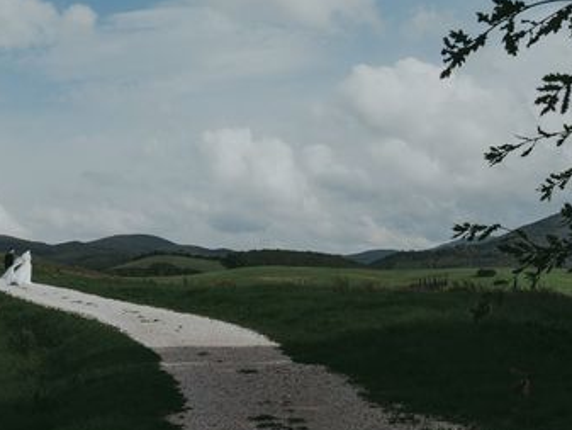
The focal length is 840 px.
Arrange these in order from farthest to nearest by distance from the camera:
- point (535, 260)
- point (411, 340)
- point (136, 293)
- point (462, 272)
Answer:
point (462, 272), point (136, 293), point (411, 340), point (535, 260)

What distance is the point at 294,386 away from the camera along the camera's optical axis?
60.7ft

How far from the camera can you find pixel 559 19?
6.41m

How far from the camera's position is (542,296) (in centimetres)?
2897

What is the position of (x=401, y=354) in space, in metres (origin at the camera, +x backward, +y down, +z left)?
(-20.97, 3.40, -2.80)

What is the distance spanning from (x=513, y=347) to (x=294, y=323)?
859 cm

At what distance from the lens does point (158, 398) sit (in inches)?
667

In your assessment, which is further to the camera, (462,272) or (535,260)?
(462,272)

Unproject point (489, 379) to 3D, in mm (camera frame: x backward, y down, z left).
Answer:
(-18222, 3466, -4256)

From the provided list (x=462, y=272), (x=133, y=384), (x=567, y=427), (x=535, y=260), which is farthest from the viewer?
(x=462, y=272)

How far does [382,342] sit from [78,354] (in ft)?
28.3

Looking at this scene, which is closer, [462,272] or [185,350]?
[185,350]

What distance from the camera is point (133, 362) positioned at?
21.2m

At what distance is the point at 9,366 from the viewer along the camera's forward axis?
75.9 ft

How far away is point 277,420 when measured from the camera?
15515mm

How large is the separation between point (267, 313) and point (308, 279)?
55.2ft

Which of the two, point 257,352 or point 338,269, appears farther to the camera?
point 338,269

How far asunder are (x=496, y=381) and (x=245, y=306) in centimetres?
1518

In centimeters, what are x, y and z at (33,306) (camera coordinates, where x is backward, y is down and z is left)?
(-3264, 364, 1002)

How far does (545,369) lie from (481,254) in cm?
1407

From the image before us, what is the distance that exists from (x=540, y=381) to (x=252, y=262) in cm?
5845

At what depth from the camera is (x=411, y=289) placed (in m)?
34.5

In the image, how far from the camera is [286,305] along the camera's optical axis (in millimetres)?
30708
